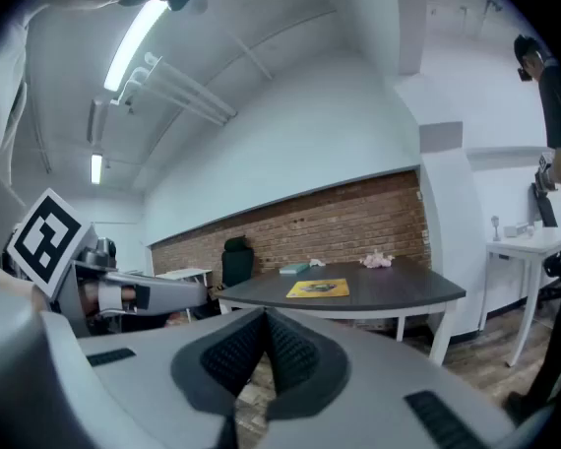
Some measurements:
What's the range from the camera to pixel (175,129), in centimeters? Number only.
199.5
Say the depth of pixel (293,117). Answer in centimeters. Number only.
136.2
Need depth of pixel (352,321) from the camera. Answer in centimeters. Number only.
116.7
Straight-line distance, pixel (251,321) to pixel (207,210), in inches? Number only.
80.0
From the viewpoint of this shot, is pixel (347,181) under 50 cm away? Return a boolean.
false
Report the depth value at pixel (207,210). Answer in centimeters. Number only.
185.7
